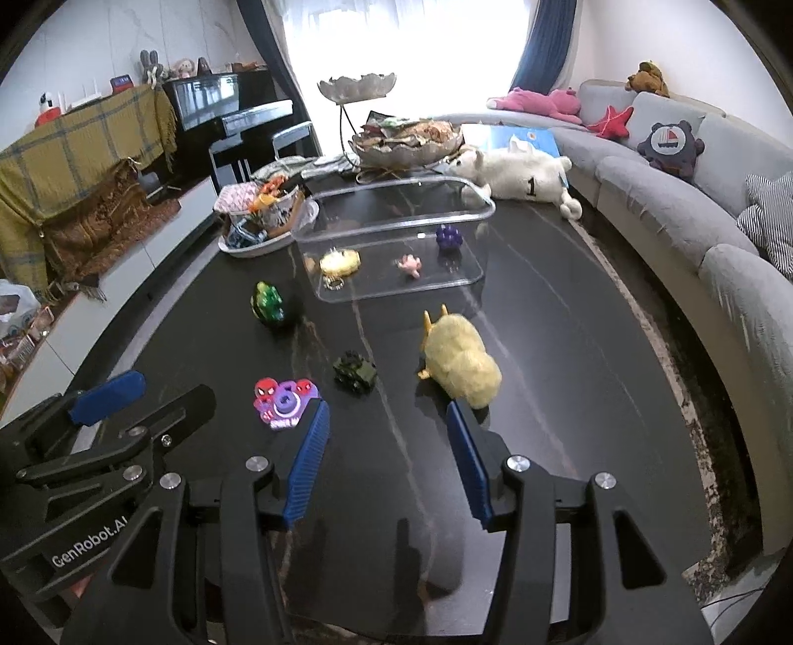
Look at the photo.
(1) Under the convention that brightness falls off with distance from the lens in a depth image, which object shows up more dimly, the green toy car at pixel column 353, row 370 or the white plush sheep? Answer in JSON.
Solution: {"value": "the white plush sheep"}
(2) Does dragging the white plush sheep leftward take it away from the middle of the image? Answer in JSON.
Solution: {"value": "no"}
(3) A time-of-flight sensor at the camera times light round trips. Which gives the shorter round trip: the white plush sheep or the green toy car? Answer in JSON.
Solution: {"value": "the green toy car"}
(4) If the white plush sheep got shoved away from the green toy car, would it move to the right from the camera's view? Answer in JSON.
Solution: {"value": "yes"}
